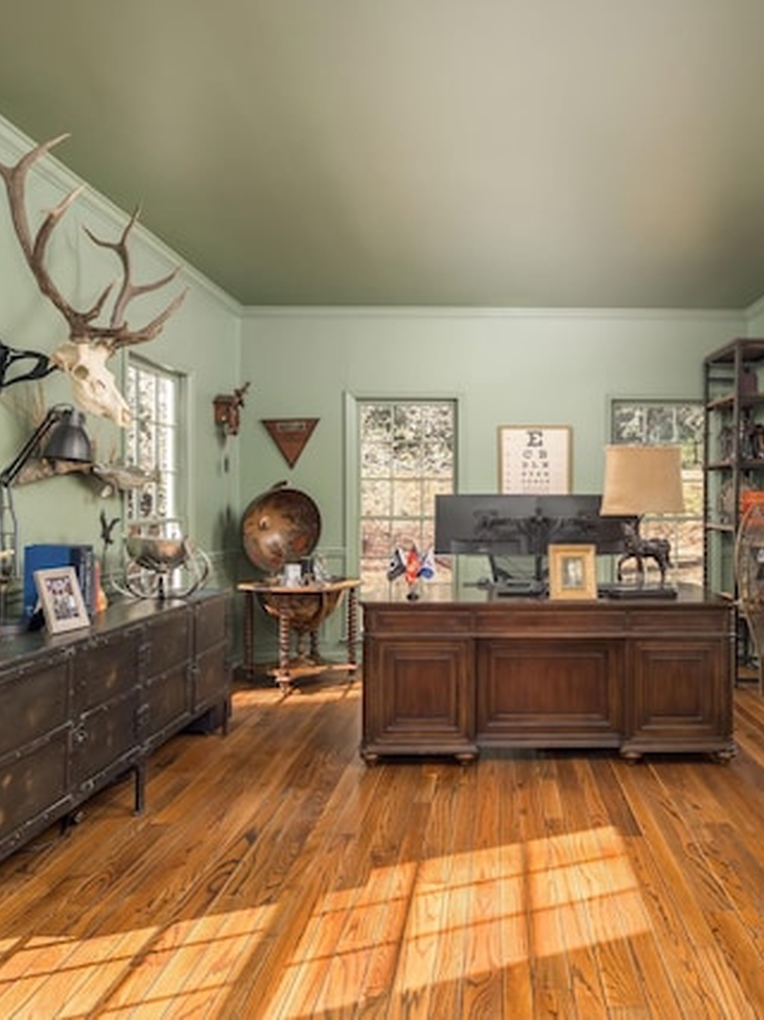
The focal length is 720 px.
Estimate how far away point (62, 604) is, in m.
2.662
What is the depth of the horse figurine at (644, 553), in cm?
378.9
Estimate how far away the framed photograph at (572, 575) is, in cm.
367.8
